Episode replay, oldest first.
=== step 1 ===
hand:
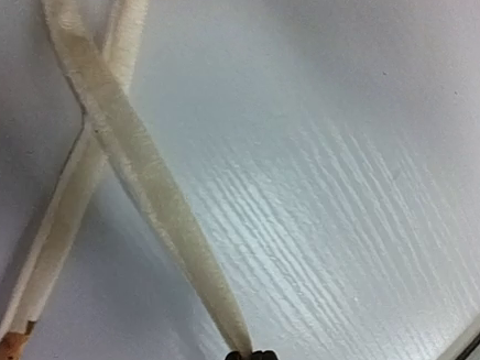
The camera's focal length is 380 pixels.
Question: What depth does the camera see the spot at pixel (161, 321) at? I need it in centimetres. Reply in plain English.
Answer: Close to 12.0 cm.

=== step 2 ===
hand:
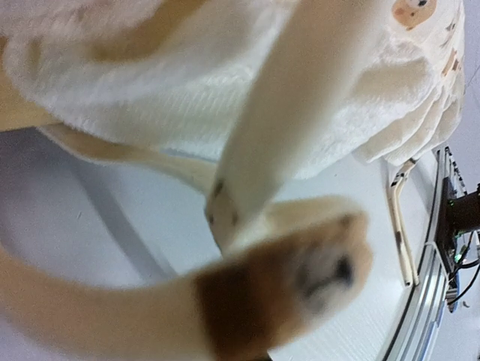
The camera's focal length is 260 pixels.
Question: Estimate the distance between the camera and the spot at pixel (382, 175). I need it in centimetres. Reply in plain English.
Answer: Depth: 26.3 cm.

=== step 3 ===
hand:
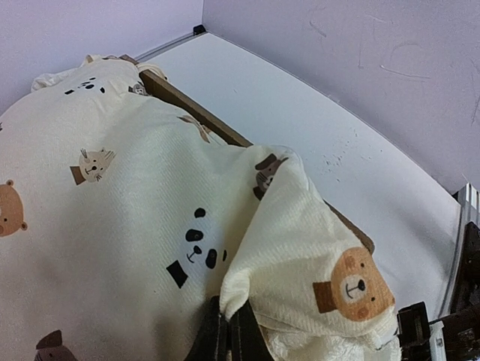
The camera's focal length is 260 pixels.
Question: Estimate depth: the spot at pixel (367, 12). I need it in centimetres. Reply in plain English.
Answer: The depth is 34.1 cm.

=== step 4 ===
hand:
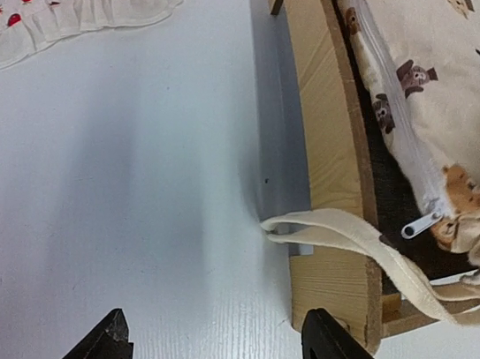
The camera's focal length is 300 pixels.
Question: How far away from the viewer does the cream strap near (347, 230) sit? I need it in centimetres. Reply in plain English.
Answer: Estimated at 14.0 cm.

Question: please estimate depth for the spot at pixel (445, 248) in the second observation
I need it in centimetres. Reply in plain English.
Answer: 27.4 cm or so.

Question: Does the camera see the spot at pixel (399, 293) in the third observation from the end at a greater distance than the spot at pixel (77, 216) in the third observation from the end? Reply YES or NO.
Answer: YES

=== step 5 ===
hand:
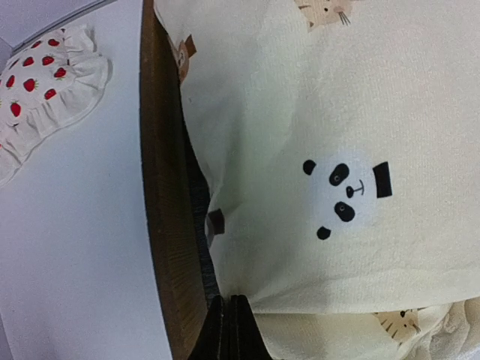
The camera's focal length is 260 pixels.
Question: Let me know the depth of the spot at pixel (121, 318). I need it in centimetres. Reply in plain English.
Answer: Roughly 21.7 cm from the viewpoint.

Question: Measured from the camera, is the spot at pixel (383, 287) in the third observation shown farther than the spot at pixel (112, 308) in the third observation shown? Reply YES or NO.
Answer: NO

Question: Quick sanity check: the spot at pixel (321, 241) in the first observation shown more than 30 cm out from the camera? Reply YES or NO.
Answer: NO

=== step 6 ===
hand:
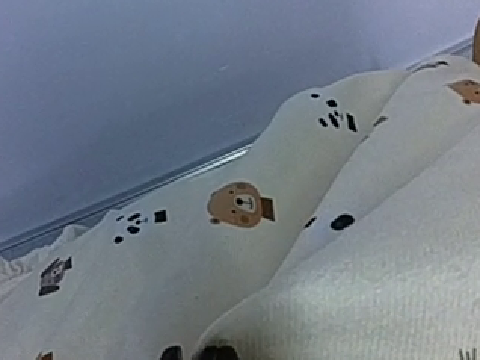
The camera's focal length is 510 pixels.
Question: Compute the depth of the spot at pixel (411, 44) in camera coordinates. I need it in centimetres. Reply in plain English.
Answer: Maybe 60.0 cm.

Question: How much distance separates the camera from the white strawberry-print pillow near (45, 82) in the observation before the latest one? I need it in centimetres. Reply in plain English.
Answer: I'd estimate 22.9 cm.

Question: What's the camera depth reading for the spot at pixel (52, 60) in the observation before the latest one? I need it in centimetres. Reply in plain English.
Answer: Roughly 23.7 cm from the viewpoint.

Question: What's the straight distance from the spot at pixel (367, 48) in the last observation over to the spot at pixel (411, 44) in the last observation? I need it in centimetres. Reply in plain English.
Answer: 6.8 cm or so.

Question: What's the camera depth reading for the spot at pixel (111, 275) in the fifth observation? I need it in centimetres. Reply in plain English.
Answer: Its depth is about 22.7 cm.

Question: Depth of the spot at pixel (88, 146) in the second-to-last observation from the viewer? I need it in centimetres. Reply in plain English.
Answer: That's 25.8 cm.

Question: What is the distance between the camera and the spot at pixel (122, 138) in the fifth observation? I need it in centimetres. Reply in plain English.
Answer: The spot at pixel (122, 138) in the fifth observation sits about 25.5 cm away.

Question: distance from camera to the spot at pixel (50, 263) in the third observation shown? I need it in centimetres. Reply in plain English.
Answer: Approximately 12.9 cm.

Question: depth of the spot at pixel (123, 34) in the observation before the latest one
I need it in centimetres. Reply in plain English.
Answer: Roughly 28.9 cm from the viewpoint.

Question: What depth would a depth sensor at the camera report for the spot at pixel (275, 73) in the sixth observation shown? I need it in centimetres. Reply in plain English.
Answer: Somewhere near 55.7 cm.

